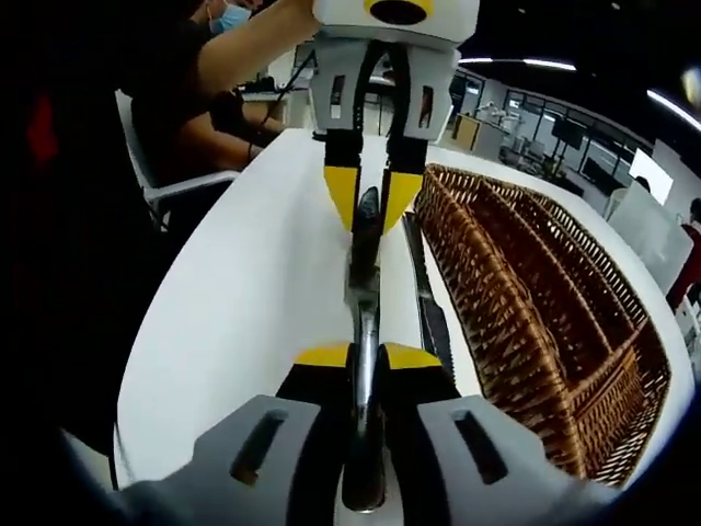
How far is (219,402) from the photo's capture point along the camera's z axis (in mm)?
81

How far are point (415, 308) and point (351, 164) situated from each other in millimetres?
102

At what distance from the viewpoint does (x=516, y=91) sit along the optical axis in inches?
150.55

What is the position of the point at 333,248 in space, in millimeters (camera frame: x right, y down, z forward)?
(-23, 2, 187)

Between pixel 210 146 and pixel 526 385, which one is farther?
pixel 210 146

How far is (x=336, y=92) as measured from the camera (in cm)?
10.9

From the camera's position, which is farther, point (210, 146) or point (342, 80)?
point (210, 146)

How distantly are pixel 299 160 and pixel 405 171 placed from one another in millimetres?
255

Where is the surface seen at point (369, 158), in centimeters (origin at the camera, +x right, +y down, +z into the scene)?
(1.3, -15.4, 38.9)

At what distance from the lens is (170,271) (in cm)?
13.6

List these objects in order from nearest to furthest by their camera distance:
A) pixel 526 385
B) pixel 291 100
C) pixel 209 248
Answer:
pixel 526 385, pixel 209 248, pixel 291 100

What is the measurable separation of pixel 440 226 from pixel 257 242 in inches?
6.08

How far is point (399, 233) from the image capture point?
0.218 meters

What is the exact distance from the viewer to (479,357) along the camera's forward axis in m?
0.118

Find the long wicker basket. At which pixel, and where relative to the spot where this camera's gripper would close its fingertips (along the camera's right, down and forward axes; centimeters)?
(548, 296), offset (14.4, -1.3, 1.7)

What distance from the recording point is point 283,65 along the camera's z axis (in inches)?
160.87

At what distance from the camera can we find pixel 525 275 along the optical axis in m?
0.176

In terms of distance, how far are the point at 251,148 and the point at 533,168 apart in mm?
5047
